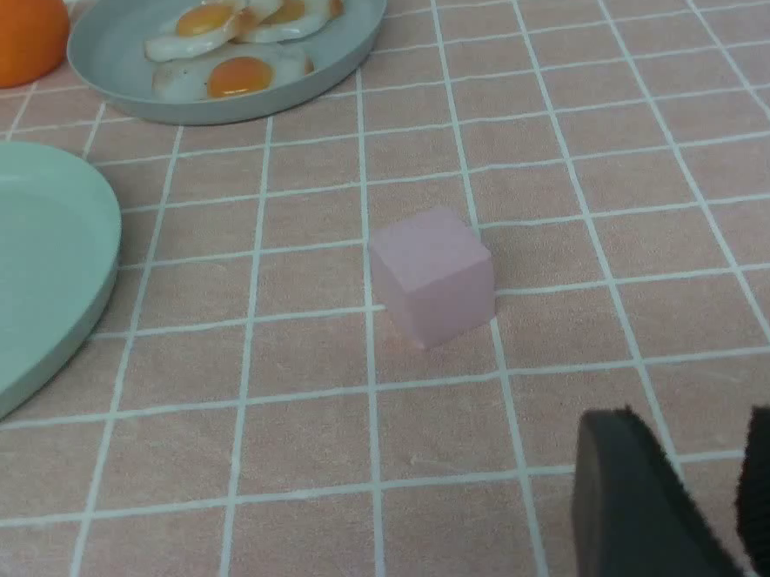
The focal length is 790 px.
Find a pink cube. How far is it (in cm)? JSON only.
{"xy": [432, 274], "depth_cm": 27.4}
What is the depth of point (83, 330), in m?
0.308
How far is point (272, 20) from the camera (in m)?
0.466
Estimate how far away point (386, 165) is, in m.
0.379
